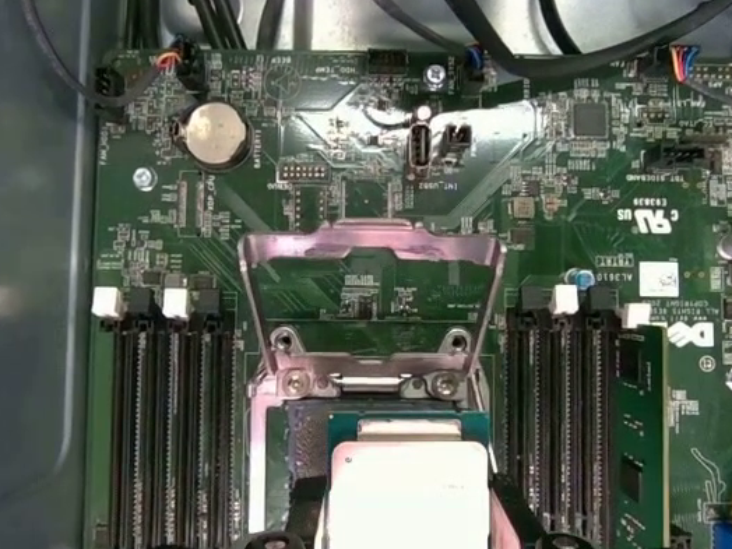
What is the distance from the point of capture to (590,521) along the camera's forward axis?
17.3 cm

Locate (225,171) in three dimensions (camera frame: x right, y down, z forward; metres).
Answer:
(-0.046, -0.034, 0.181)

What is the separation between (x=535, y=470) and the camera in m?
0.174

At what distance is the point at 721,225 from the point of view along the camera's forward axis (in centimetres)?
18.0

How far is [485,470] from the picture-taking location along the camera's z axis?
0.144 metres

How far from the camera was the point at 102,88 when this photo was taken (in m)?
0.174

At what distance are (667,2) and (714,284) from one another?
4.10 inches

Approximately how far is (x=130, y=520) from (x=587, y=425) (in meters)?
0.147

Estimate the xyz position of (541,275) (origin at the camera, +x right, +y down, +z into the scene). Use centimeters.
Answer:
(5.7, 0.0, 18.0)

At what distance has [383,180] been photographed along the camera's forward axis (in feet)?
0.595

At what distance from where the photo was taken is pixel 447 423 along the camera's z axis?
0.498 feet

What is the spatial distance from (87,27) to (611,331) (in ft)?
0.630

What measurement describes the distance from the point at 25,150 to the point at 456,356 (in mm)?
137

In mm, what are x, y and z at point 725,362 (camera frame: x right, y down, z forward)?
(118, 29, 178)

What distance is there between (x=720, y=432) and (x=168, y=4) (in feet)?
0.790

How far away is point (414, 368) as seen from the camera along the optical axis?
0.174 meters

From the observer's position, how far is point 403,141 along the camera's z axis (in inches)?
7.15

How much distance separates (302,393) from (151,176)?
85 mm
